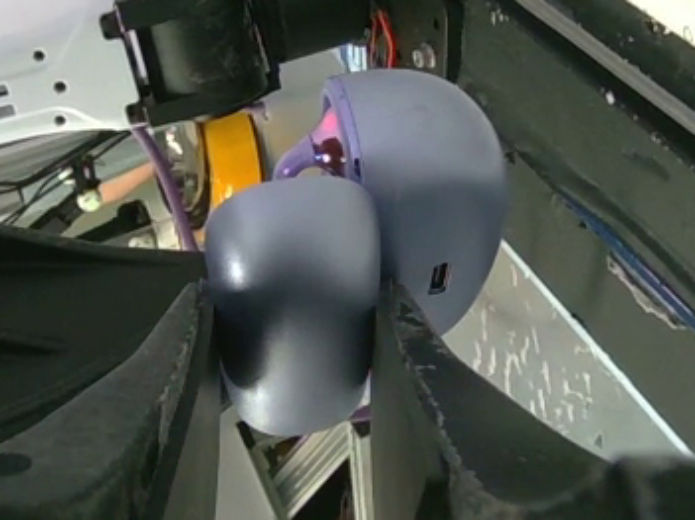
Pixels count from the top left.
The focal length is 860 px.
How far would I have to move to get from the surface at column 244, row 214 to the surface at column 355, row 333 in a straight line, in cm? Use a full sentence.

The real-world distance between the surface at column 244, row 214 and the surface at column 355, row 333 is approximately 2.4 cm.

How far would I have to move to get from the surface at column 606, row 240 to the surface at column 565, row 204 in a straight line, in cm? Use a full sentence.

The real-world distance between the surface at column 606, row 240 and the surface at column 565, row 204 is approximately 2.7 cm.

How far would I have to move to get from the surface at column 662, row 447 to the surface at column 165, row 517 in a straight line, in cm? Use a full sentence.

The real-world distance between the surface at column 662, row 447 and the surface at column 165, row 517 is approximately 34.4 cm.

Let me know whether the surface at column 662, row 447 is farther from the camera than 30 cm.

Yes

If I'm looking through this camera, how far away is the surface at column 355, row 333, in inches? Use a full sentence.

From where the picture was taken, the surface at column 355, row 333 is about 5.0 in away.

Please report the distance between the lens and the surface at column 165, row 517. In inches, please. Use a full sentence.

From the viewpoint of this photo, the surface at column 165, row 517 is 3.0 in away.

